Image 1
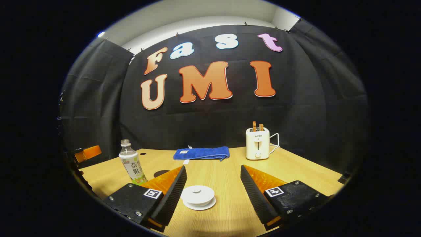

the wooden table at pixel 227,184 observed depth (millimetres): 314
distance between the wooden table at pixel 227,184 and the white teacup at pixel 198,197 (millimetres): 166
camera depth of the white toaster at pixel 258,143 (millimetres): 498
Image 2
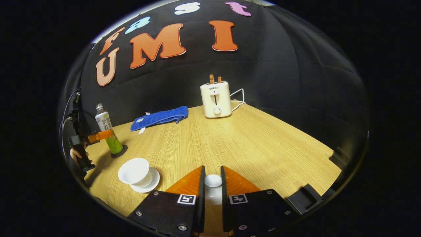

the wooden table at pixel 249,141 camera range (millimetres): 287
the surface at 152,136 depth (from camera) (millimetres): 414
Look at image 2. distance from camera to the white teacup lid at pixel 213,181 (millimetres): 114
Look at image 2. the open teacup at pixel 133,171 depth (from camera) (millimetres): 139
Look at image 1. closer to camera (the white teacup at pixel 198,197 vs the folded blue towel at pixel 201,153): white teacup
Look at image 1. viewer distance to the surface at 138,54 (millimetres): 743
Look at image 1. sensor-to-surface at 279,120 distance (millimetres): 705
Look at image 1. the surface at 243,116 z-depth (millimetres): 755
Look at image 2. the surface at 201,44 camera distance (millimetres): 516
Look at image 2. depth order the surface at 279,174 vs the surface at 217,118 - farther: surface at 217,118
